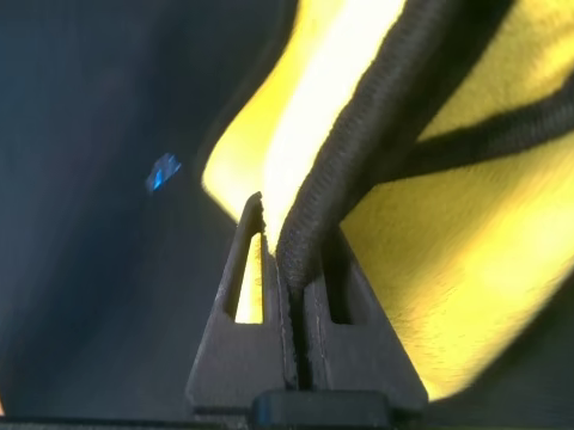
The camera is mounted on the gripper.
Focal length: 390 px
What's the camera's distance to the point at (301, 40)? About 0.204 m from the camera.
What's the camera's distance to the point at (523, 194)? About 0.166 m from the camera.
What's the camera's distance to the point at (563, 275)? About 0.162 m from the camera.
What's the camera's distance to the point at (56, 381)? About 0.254 m from the camera.
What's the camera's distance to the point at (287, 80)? About 0.203 m from the camera.
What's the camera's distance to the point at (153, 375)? About 0.219 m from the camera.
